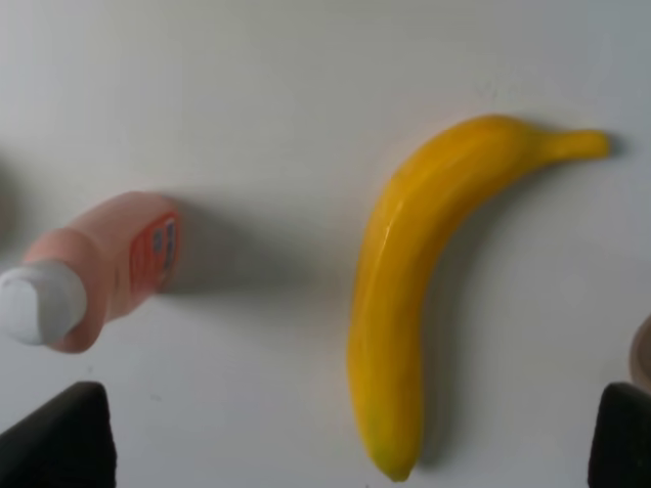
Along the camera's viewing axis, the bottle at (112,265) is 235 mm out.
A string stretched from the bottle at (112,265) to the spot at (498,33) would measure 195 mm.
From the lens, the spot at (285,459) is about 336 mm away.
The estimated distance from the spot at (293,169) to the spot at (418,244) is 72 mm.
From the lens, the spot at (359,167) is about 299 mm away.
